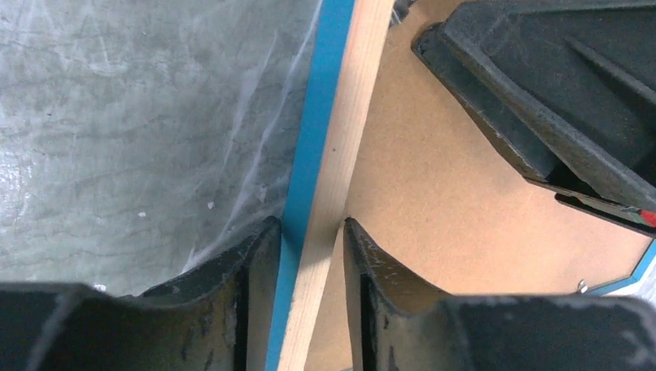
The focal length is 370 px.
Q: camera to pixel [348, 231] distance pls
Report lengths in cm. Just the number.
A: 13.4
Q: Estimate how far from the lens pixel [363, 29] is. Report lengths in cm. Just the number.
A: 11.6
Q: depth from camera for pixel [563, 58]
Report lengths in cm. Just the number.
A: 10.7
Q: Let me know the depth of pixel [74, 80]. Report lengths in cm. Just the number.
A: 9.8
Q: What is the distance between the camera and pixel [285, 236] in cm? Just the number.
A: 14.9
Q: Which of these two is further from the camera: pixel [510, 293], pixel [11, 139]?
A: pixel [510, 293]
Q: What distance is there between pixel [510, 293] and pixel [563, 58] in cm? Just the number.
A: 20.8
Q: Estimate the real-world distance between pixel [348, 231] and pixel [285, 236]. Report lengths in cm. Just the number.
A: 2.9
